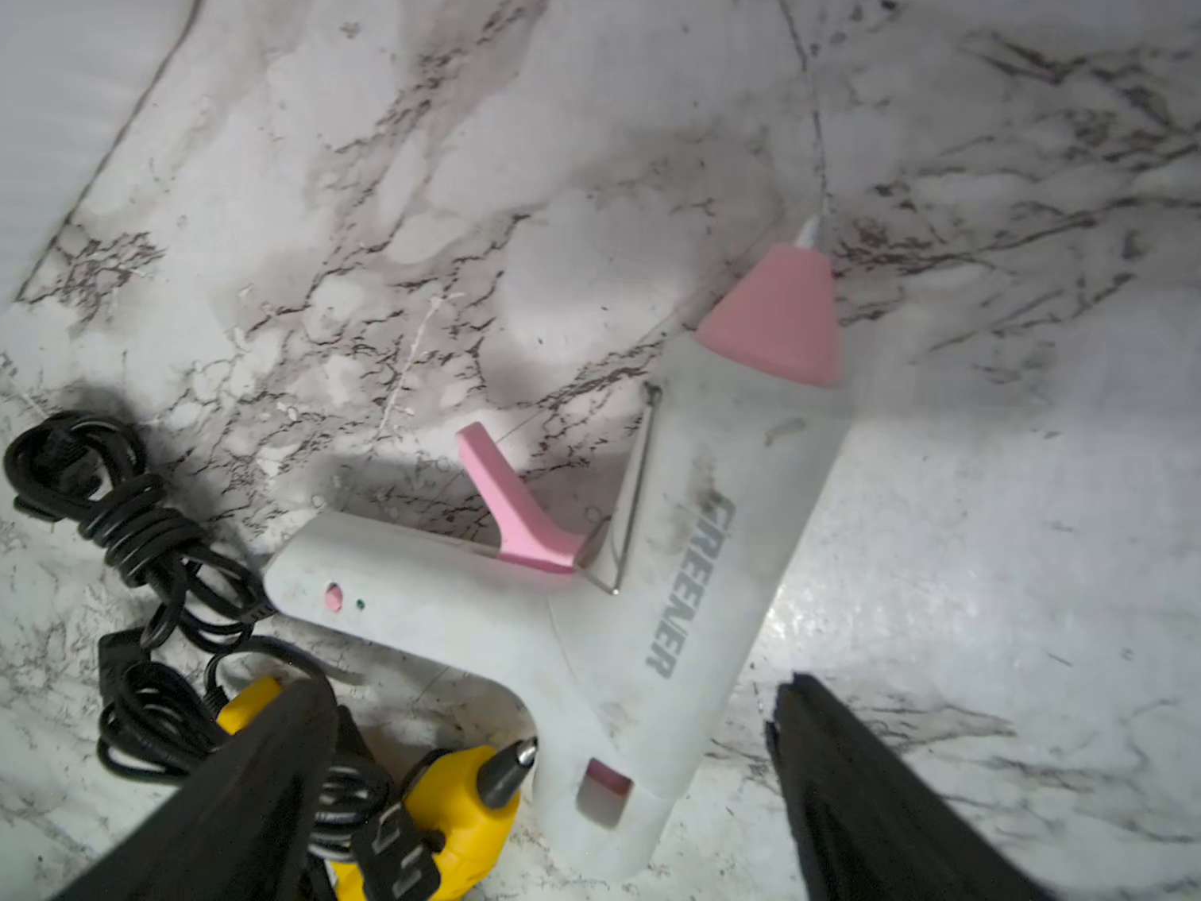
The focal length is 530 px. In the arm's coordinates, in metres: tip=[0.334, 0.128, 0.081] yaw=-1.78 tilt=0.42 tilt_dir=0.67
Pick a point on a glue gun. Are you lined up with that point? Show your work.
Glue gun: pixel (616, 624)
Where the gripper would land: (603, 611)
Offset right in the picture ≈ 0.003 m
Offset up in the picture ≈ -0.003 m
Picture right, in the arm's axes = (cos(yaw), sin(yaw)) = (cos(-1.78), sin(-1.78)) = (-0.208, -0.978)
Picture up, in the arm's axes = (-sin(yaw), cos(yaw)) = (0.978, -0.208)
Move = offset right × picture right + offset up × picture up = 0.003 × (-0.208, -0.978) + (-0.003) × (0.978, -0.208) = (-0.004, -0.002) m
New position = tip + move = (0.334, 0.128) + (-0.004, -0.002) = (0.330, 0.126) m
Distance to move = √((-0.004)² + (-0.002)²) = 0.004 m
Lined up (within 0.02 m)? 0.004 < 0.02, so yes
